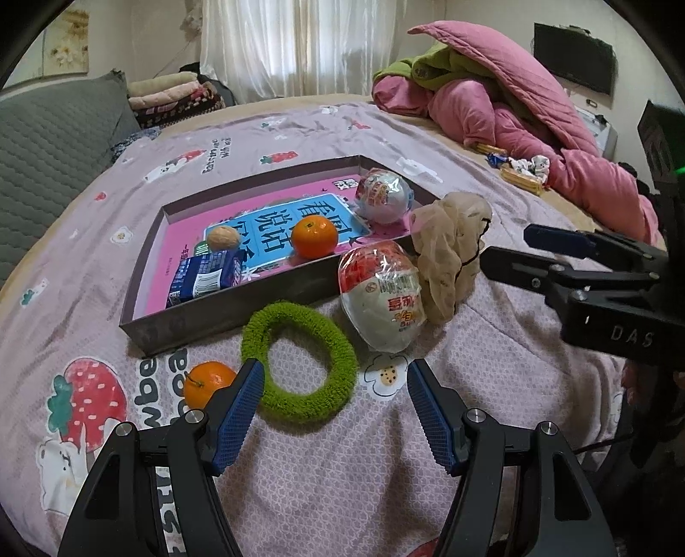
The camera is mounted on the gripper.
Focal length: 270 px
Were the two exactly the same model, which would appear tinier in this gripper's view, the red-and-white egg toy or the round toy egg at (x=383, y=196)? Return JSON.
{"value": "the round toy egg"}
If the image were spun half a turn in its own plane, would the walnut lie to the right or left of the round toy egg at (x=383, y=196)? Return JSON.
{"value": "right"}
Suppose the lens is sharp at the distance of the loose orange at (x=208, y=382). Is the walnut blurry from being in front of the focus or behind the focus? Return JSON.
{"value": "behind the focus"}
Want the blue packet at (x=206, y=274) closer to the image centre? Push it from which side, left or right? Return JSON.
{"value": "left"}
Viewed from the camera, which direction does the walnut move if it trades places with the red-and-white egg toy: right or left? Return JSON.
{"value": "right"}
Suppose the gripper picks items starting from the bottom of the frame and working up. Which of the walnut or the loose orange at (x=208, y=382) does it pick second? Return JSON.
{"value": "the walnut"}
